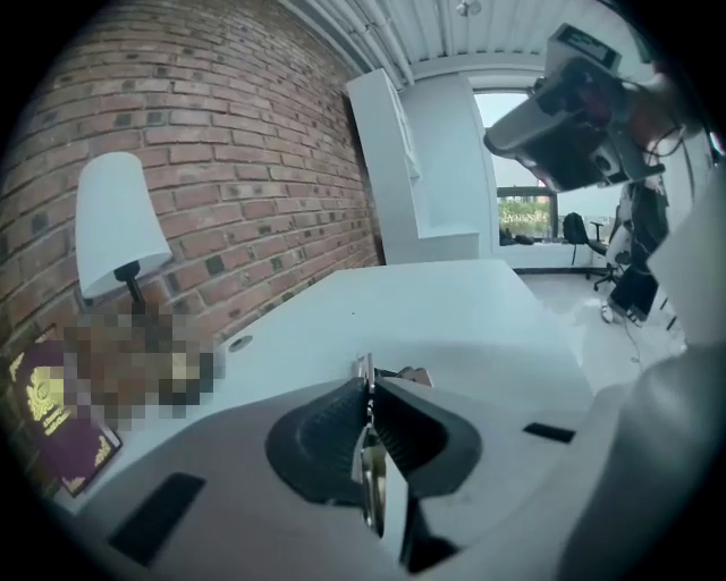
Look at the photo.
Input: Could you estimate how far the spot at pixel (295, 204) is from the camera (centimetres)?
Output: 55.5 centimetres
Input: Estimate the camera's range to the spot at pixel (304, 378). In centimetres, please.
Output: 20.5 centimetres
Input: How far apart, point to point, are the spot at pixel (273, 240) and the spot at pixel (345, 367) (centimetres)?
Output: 45.5 centimetres
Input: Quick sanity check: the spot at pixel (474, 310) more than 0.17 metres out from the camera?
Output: yes
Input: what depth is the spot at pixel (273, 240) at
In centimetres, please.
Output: 48.4 centimetres
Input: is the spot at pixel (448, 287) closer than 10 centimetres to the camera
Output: no
